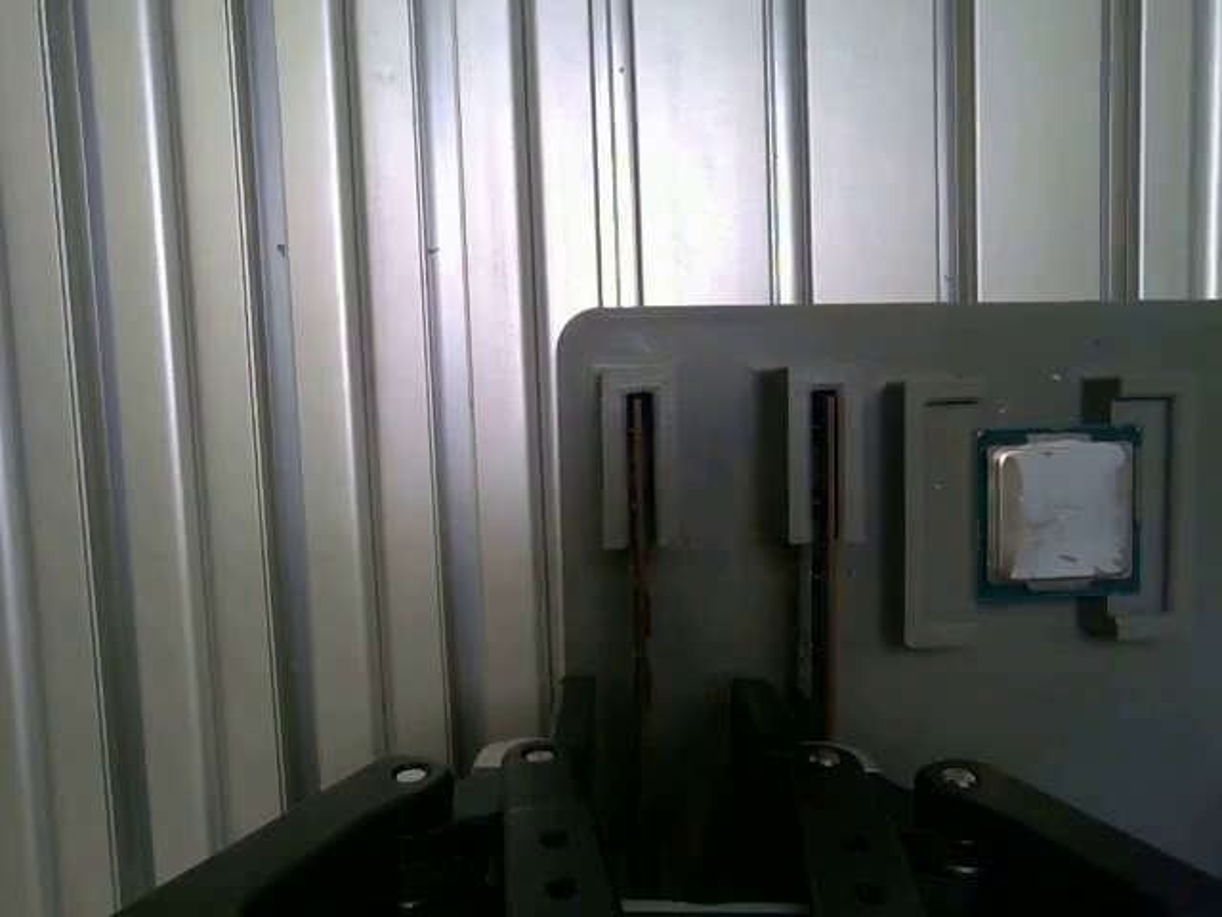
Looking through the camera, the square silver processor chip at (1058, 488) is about 6.2 in away.
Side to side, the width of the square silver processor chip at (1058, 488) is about 1.3 in.
